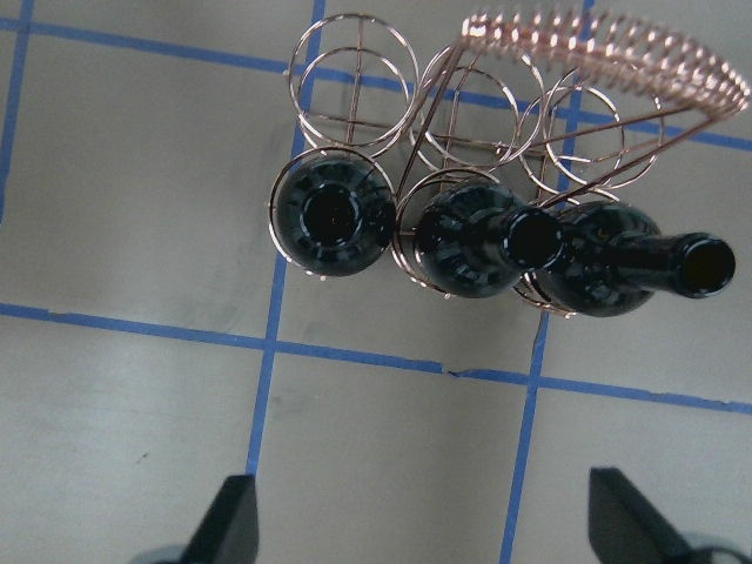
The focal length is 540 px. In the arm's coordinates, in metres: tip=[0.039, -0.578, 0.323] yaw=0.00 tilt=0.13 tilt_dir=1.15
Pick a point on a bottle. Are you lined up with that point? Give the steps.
Bottle: pixel (617, 257)
Spot straight below the gripper: (374, 358)
Offset right in the image ≈ 0.121 m
Offset up in the image ≈ 0.074 m
Image right, in the arm's axes = (cos(yaw), sin(yaw)) = (cos(0.00), sin(0.00)) = (1.000, 0.000)
Image up, in the arm's axes = (-sin(yaw), cos(yaw)) = (0.000, 1.000)
Move = offset right × image right + offset up × image up = 0.121 × (1.000, 0.000) + 0.074 × (0.000, 1.000) = (0.121, 0.074) m
Goal = tip + move = (0.039, -0.578) + (0.121, 0.074) = (0.160, -0.504) m
Length of the move = √(0.121² + 0.074²) = 0.142 m
Lined up (within 0.02 m)? 0.142 ≥ 0.02, so no
